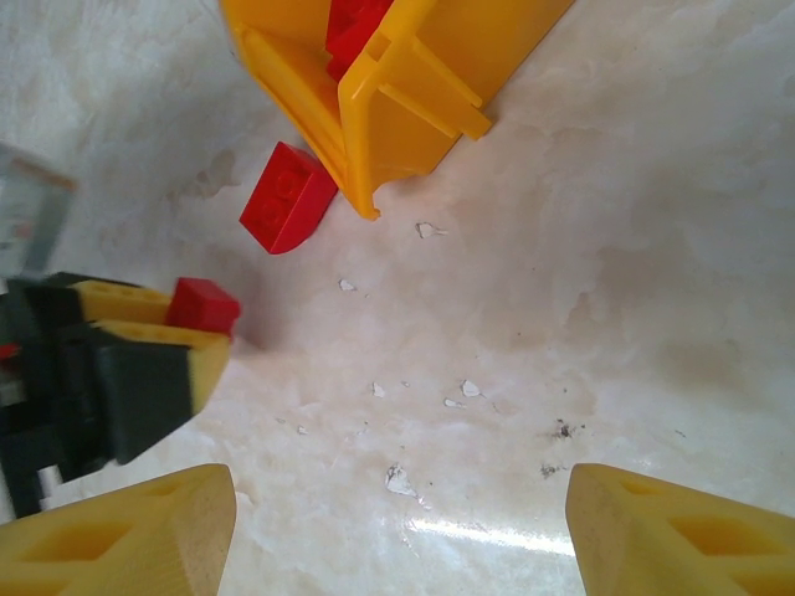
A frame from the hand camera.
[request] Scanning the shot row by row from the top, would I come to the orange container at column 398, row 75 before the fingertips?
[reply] yes
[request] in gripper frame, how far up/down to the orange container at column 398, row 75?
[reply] 71 mm up
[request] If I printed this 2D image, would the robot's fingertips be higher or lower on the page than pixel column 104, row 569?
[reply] higher
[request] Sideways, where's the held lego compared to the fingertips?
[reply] 95 mm left
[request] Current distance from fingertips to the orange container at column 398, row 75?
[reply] 117 mm
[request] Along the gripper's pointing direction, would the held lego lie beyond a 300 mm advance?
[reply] no
